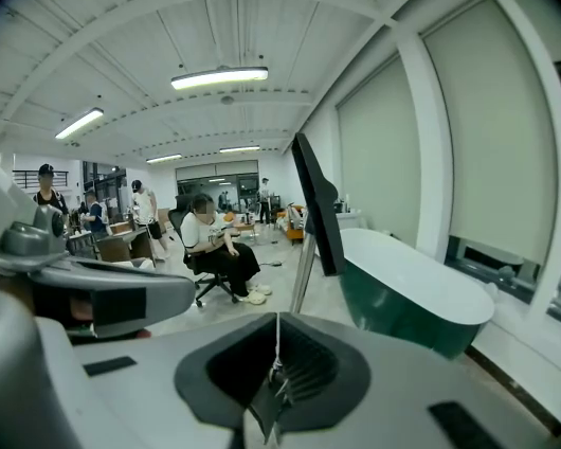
the flat black floor nozzle at (317, 207) depth (from camera)	0.25 metres
sensor-to-point at (254, 155) distance	4.45 metres
the point at (149, 112) distance from viewpoint	2.04 metres
viewer distance to the point at (277, 109)	3.02 metres
the point at (246, 240) range from camera	3.63 metres
estimated depth of the point at (333, 217)	0.24 metres
the point at (277, 156) → the flat black floor nozzle at (317, 207) length	4.78 metres
camera depth of the point at (277, 156)	4.59 metres
